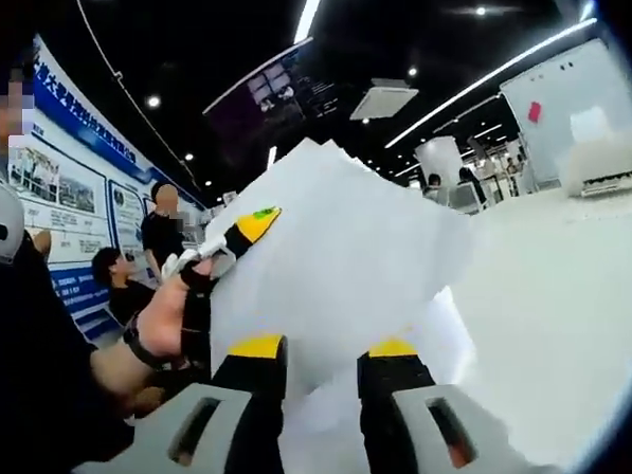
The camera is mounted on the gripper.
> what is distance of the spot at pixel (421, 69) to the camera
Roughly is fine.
Measured from the camera, the spot at pixel (421, 69) is 244 centimeters away.
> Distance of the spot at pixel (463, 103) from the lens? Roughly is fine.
Along the camera's viewing axis, the spot at pixel (463, 103) is 347 centimeters out.
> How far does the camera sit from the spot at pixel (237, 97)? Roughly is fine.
From where the picture was taken, the spot at pixel (237, 97) is about 75 centimeters away.
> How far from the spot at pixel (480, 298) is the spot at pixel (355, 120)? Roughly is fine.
distance from the spot at pixel (355, 120) to the spot at pixel (480, 298) is roughly 412 centimeters
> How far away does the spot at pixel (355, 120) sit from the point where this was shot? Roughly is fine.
The spot at pixel (355, 120) appears at a camera distance of 363 centimeters.
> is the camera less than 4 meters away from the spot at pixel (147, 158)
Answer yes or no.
yes
